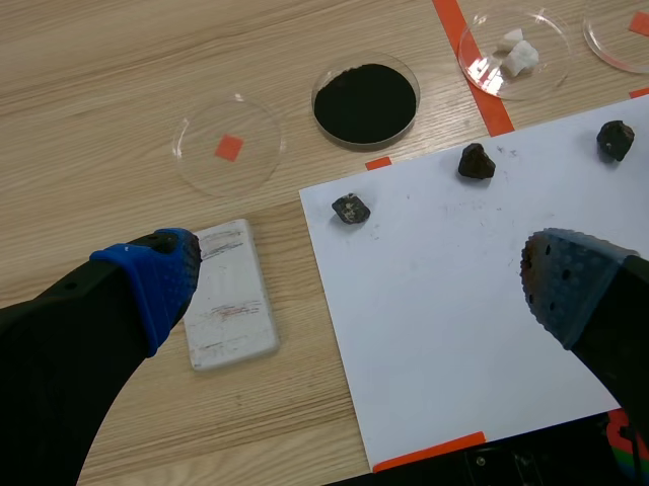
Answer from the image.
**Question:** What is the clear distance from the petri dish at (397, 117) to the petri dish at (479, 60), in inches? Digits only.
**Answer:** 1.5

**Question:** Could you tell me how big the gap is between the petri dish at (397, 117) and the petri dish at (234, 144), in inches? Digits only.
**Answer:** 1.2

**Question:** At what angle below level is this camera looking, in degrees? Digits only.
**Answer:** 72

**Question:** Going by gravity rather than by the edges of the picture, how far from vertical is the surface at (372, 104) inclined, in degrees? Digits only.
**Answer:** 88

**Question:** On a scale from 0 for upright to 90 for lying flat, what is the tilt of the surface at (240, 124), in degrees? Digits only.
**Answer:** 90

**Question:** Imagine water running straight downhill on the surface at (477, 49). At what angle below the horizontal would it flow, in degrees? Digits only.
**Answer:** 1

